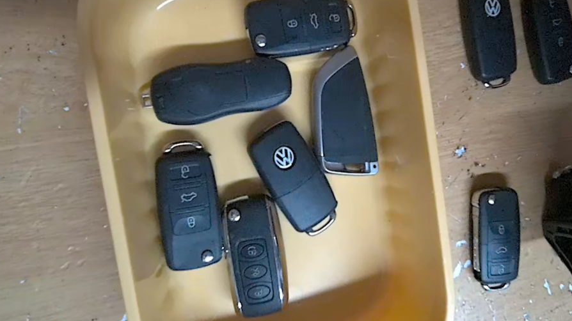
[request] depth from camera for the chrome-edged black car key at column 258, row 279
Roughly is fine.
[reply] 10 inches
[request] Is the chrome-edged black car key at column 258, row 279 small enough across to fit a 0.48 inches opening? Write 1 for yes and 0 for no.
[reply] 0
